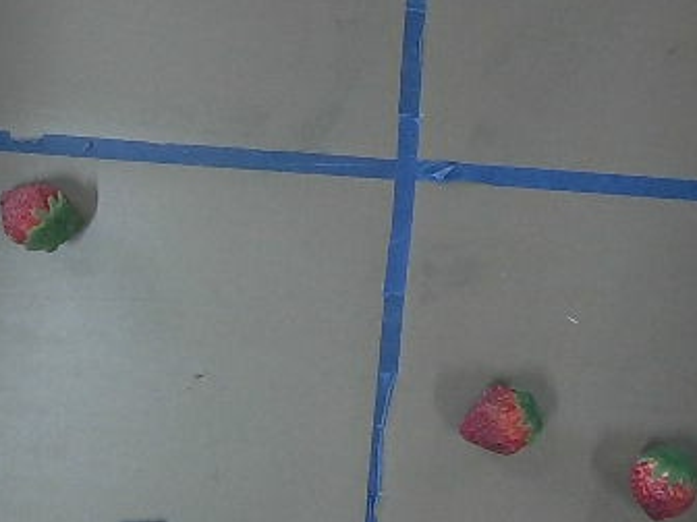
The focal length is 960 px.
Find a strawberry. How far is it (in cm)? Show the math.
Pixel: (503, 423)
Opposite edges: (490, 449), (519, 389)
Span in the image = sqrt((519 - 490)^2 + (449 - 389)^2) = 67 px
True span ≈ 3.1 cm
Distance = focal length * true span / span in the image = 960 * 3.1 / 67 = 44.4 cm
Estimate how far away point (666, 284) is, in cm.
47.2
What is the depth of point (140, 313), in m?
0.469
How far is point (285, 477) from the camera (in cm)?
47.7
